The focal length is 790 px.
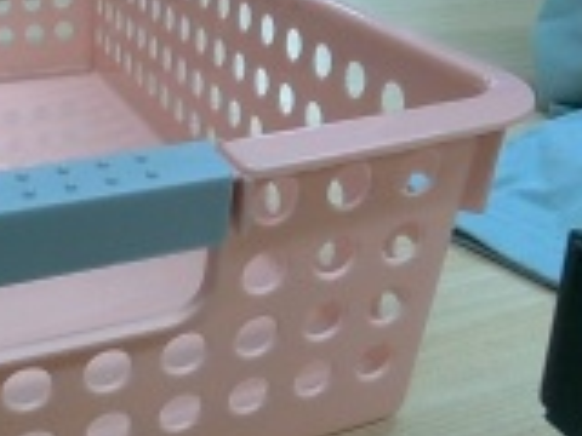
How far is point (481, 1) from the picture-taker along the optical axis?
1.844 ft

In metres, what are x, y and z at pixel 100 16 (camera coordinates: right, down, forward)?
(-0.091, -0.097, 0.365)

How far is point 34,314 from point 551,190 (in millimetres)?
174

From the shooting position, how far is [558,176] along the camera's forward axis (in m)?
0.287

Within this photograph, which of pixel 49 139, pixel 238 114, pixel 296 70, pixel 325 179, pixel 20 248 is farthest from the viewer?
pixel 49 139

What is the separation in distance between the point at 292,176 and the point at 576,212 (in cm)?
16.4

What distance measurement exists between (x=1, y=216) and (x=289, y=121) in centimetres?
13.1

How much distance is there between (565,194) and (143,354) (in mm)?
180

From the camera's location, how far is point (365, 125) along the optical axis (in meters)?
0.137

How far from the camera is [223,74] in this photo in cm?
26.0

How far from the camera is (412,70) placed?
0.585ft

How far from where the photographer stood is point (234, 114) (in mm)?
257

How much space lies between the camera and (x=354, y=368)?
0.577ft

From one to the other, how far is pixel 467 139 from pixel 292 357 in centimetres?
5.5

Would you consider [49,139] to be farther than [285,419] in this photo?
Yes

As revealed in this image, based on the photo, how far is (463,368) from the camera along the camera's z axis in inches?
8.42

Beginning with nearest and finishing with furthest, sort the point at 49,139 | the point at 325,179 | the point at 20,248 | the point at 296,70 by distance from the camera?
the point at 20,248 < the point at 325,179 < the point at 296,70 < the point at 49,139

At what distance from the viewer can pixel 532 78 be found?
0.426 meters

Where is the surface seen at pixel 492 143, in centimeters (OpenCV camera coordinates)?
(3.5, -1.4, 15.2)

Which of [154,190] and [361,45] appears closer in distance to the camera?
[154,190]

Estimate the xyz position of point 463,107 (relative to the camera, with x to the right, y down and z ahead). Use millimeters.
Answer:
(29, -20, 147)

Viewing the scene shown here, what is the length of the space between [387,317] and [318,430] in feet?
0.102

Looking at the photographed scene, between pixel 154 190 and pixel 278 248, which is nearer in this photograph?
pixel 154 190
